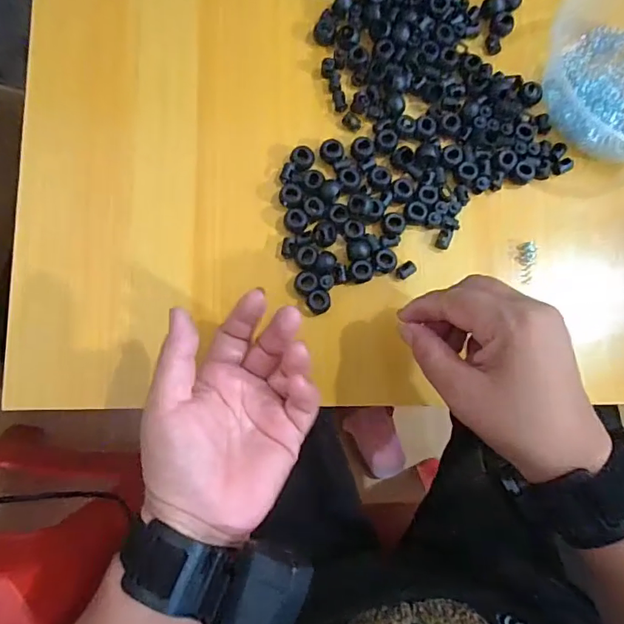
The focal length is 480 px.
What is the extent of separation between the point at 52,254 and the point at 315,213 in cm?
19.3

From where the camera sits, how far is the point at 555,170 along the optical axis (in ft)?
1.198

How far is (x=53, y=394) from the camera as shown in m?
0.329

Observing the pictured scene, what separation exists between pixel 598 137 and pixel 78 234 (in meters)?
0.379

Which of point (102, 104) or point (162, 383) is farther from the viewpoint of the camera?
point (102, 104)

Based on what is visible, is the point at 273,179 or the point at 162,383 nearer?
the point at 162,383

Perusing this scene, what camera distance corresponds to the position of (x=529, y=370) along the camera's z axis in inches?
9.39

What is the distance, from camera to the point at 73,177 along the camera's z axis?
353 millimetres

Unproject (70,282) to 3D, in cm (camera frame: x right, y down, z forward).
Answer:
(-17.3, -2.1, 34.1)

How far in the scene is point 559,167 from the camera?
363 mm

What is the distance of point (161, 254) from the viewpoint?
34.9cm

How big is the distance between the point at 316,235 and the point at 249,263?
0.053 metres

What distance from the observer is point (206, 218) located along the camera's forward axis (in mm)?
354

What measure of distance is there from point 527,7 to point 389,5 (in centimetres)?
11.5

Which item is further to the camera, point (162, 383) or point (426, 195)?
point (426, 195)

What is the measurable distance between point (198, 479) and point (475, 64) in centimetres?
35.2

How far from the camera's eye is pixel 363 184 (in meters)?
0.354

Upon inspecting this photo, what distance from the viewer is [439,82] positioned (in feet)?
1.211

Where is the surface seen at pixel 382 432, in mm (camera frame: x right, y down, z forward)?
(117, 202, 804)

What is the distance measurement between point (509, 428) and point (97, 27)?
15.92 inches

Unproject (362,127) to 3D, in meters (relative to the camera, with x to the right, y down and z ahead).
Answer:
(0.038, -0.139, 0.365)
